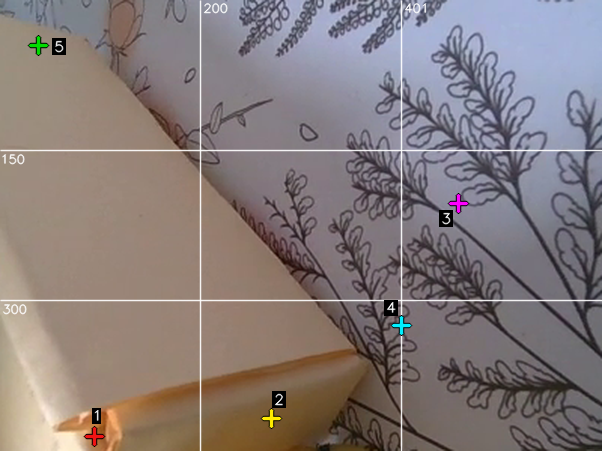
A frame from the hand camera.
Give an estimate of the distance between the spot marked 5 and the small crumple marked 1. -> About 0.088 m
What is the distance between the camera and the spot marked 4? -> About 0.082 m
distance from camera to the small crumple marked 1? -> About 0.058 m
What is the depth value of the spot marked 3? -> About 0.073 m
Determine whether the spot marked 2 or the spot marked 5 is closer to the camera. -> The spot marked 2
